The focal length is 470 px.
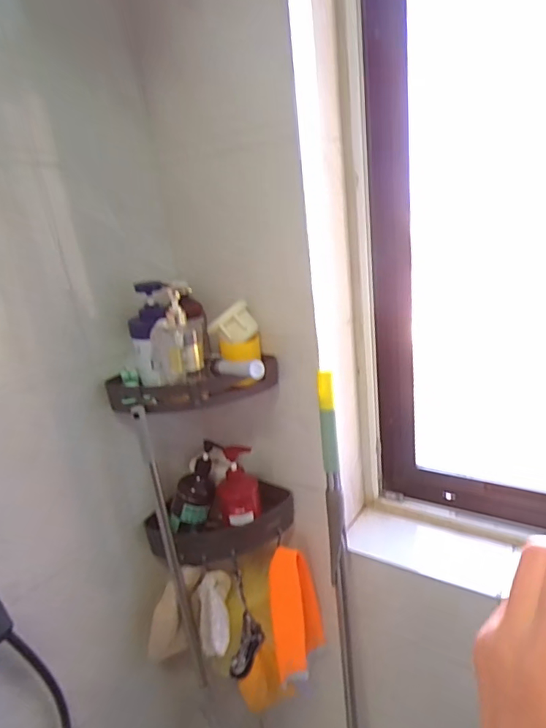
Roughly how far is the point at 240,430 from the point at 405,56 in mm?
739

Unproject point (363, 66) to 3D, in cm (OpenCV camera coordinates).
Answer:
(14.8, -48.1, 78.6)

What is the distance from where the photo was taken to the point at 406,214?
0.866 meters

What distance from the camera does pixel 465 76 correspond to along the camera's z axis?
799 mm

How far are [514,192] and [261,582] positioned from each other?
855 millimetres

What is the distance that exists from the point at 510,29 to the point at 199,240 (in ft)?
1.990

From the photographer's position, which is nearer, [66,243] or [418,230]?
[418,230]

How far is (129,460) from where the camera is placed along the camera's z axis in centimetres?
88.9

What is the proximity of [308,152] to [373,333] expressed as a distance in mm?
347

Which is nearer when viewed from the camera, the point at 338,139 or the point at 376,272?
the point at 338,139

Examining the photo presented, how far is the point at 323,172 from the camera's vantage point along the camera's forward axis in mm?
780

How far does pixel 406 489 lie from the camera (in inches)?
39.86

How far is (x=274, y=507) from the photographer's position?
877mm

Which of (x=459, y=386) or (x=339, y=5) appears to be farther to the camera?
(x=459, y=386)

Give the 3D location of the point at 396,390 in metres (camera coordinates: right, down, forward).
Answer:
(0.255, 0.056, 0.961)

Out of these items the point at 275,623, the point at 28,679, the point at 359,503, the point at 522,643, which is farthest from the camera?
the point at 359,503

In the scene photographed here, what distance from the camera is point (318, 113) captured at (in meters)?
0.762

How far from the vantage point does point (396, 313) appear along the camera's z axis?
0.914 meters

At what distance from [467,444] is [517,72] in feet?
2.201

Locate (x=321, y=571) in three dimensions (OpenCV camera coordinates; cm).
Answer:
(10.7, 45.9, 101.5)

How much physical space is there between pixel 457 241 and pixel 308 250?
1.020ft

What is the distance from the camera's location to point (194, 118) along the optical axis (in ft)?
2.618

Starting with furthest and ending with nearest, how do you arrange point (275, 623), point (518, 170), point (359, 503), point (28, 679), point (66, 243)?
point (66, 243) → point (359, 503) → point (275, 623) → point (518, 170) → point (28, 679)
